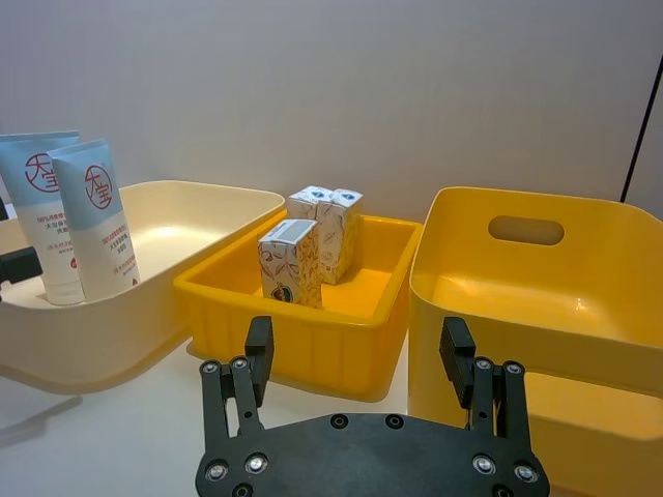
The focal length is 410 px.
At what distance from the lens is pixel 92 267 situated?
0.35 m

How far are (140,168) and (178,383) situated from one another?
440 millimetres

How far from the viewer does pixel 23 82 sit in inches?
26.51

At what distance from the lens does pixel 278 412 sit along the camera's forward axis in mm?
302

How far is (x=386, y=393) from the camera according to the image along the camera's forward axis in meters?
0.32

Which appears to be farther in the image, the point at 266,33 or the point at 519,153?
the point at 266,33

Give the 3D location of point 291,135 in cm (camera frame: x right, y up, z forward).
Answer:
(-5.5, 14.9, 53.6)

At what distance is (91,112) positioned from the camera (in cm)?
64.3

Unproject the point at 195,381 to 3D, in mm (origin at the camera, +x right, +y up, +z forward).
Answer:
(-113, -109, 331)

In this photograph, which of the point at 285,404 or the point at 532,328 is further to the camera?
the point at 285,404

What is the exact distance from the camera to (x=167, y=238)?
0.61 metres

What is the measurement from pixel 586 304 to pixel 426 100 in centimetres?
29.1

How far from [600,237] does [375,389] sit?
0.31 metres

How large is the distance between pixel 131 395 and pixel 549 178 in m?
0.46

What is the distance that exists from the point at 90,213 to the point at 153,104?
327 millimetres

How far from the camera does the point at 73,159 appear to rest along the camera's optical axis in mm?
319

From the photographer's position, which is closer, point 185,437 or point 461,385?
point 461,385

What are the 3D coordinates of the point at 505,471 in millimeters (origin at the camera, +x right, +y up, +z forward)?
(46, -60, 107)

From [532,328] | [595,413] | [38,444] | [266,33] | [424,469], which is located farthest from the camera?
[266,33]

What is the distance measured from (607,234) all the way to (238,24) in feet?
1.63

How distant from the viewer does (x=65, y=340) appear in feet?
0.95

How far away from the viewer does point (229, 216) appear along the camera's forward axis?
60.8 cm

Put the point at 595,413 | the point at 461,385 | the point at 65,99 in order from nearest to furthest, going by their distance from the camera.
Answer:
the point at 461,385 → the point at 595,413 → the point at 65,99
